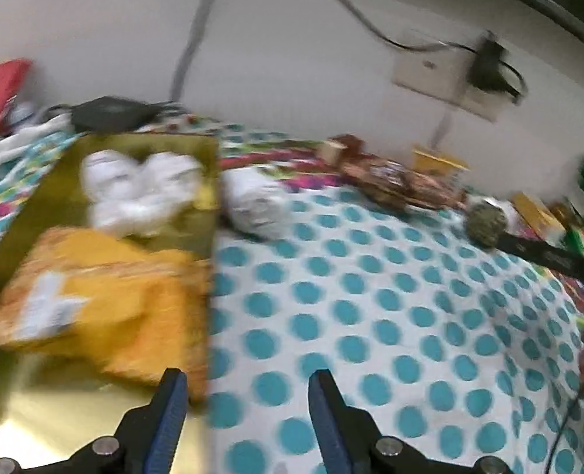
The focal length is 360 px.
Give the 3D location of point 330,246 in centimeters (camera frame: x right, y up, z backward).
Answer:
(3.6, -0.8, -32.8)

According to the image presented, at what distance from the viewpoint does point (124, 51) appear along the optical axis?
17.87 inches

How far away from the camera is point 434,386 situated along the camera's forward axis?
0.23 metres

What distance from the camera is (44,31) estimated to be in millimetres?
417

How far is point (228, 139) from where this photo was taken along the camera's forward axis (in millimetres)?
468

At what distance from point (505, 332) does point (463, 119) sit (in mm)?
324

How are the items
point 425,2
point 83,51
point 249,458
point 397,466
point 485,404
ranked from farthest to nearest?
point 83,51 > point 425,2 > point 485,404 > point 249,458 > point 397,466

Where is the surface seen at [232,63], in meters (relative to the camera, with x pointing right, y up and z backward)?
(-0.077, 0.250, -0.464)

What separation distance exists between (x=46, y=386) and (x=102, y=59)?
500 millimetres

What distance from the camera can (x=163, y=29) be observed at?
0.43m

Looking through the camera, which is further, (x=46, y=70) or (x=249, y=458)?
(x=46, y=70)

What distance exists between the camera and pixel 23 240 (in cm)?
21.6

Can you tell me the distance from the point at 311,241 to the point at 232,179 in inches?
3.57

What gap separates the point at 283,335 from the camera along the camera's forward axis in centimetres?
24.1

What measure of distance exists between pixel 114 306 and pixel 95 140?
8.94 inches

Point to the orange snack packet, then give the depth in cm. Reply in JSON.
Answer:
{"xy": [101, 305], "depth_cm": 17.5}

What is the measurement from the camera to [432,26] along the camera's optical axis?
395mm

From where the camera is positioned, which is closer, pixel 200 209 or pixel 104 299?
pixel 104 299
